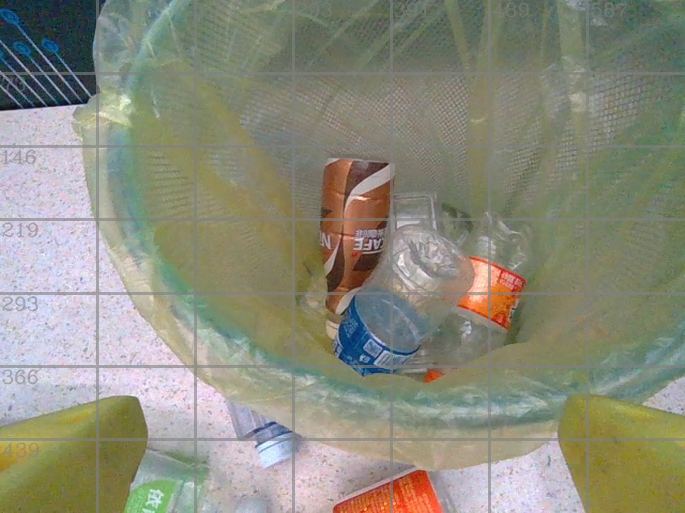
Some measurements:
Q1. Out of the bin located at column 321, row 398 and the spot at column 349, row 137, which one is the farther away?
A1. the spot at column 349, row 137

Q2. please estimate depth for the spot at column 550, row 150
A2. 28.7 centimeters

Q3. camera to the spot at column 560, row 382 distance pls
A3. 11.0 centimeters

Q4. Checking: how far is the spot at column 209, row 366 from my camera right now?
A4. 12.2 centimeters

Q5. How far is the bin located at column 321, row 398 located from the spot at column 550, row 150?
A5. 25.4 centimeters

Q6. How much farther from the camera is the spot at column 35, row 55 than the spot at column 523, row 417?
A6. 41.0 centimeters

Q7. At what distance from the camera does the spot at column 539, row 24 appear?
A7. 23.3 centimeters

